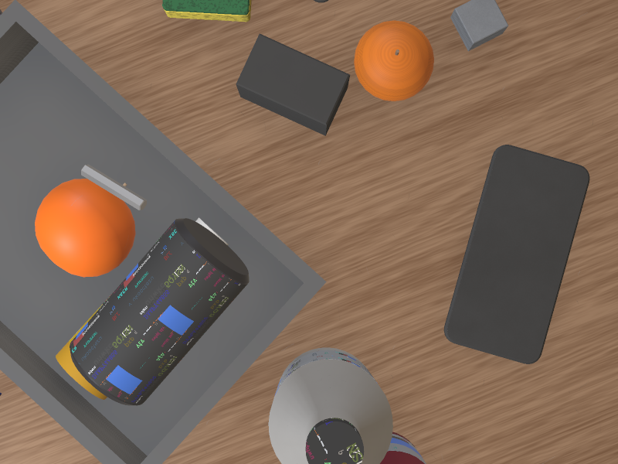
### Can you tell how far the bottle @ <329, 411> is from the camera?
around 65.8 cm

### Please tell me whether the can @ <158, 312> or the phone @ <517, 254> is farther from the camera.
the phone

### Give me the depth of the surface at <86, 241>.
around 84.4 cm

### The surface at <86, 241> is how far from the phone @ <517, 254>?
around 32.4 cm

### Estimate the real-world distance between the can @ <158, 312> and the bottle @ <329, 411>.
around 17.8 cm

